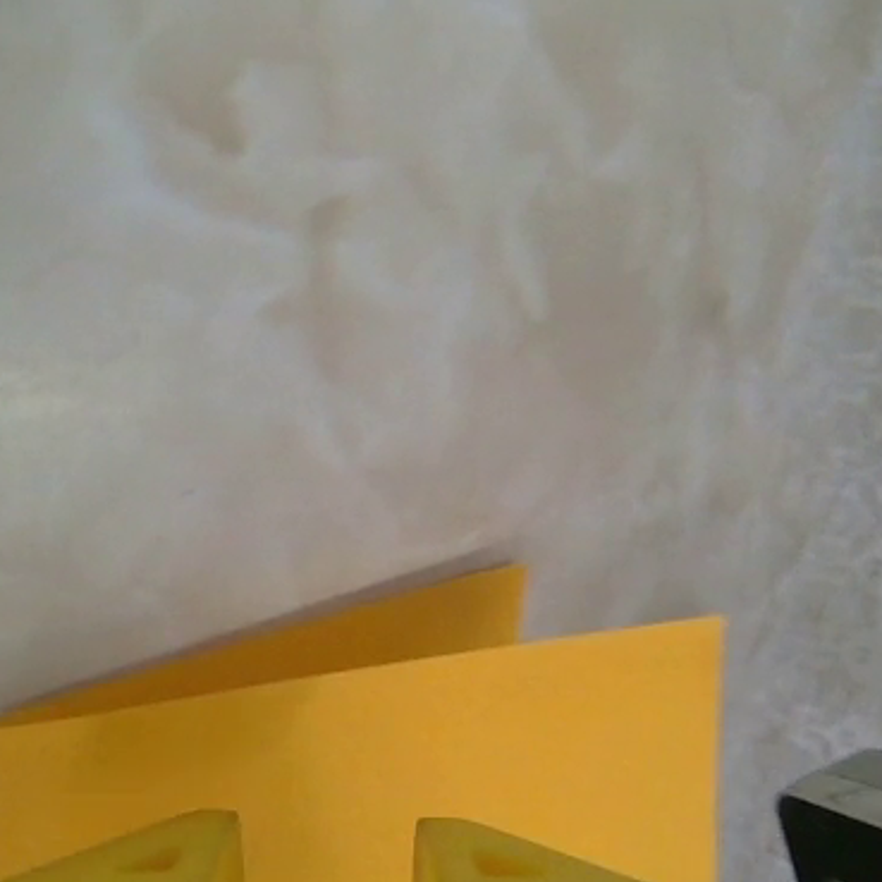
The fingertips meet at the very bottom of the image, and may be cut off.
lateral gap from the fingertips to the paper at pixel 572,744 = 0.04 m to the right
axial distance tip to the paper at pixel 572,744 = 0.05 m
